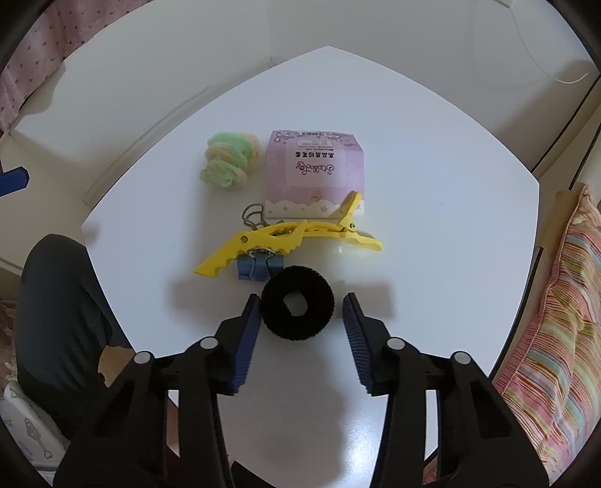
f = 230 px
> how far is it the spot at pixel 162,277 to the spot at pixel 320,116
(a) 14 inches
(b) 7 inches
b
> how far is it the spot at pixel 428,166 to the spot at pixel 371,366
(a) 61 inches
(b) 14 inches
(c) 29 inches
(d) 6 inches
d
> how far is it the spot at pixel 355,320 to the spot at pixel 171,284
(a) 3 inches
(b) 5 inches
b
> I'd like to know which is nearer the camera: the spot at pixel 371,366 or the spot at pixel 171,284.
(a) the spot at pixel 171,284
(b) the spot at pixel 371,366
b
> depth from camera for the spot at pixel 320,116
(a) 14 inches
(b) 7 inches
b
